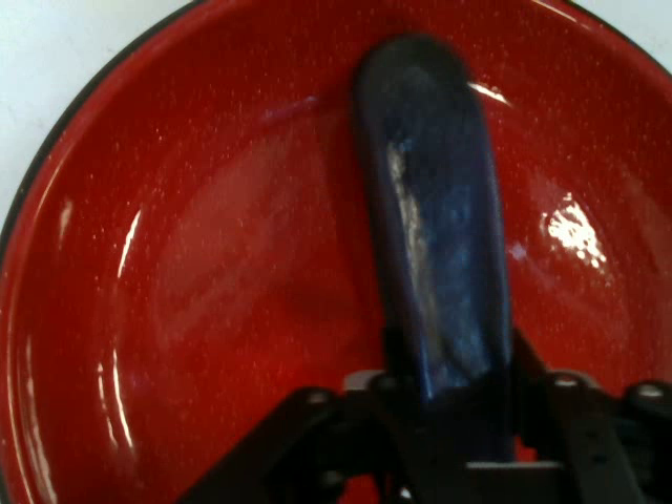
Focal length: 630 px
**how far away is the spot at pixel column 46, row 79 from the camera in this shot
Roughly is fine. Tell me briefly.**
The spot at pixel column 46, row 79 sits about 0.22 m away.

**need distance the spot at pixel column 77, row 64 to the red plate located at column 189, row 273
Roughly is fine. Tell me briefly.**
Around 0.08 m, point to point.

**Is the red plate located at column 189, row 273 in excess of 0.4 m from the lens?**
No.

